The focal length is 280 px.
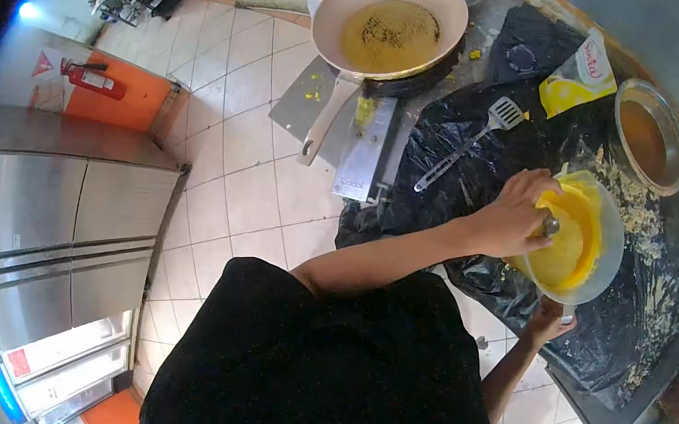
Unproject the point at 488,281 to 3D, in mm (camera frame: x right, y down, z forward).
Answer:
(334, 153, 560)

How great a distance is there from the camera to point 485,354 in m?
1.249

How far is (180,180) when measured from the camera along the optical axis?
1.790m

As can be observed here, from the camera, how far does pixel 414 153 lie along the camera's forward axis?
2.048 ft

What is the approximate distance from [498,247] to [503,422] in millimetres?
1561

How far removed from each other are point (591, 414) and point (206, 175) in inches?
90.86

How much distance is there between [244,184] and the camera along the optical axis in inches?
66.28

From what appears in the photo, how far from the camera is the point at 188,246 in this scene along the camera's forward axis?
1773mm

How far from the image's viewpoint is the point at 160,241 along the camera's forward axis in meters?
1.774

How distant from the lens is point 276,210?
162.4 centimetres

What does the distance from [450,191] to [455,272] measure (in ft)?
0.608

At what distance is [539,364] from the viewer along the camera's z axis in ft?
3.654

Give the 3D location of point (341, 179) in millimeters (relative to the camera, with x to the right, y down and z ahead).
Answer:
(4, -71, 616)

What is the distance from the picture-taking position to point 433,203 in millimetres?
619

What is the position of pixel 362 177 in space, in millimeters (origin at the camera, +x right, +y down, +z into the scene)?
(49, -75, 602)
